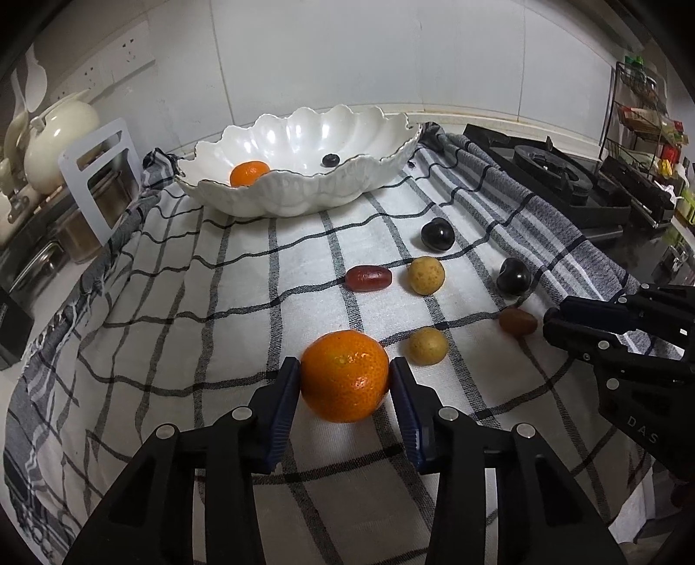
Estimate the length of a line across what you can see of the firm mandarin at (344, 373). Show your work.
True span ~ 4.1 cm
Edges: (344, 330), (345, 423)
Span in pixels = sqrt((345 - 344)**2 + (423 - 330)**2) = 93 px
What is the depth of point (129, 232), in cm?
26.2
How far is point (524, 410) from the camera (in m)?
0.118
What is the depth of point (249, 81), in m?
0.301
